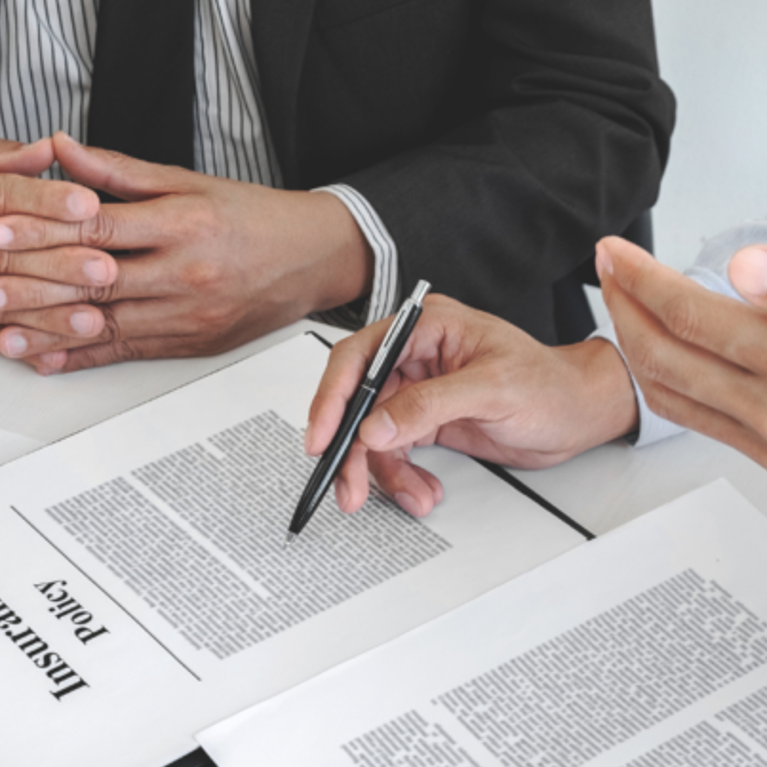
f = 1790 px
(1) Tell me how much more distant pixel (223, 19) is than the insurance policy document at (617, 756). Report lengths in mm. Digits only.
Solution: 409
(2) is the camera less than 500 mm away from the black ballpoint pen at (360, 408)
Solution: no
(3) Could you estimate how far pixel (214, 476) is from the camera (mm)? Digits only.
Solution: 861
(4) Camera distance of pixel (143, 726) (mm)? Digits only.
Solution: 736
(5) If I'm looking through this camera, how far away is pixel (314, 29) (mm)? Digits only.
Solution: 1130
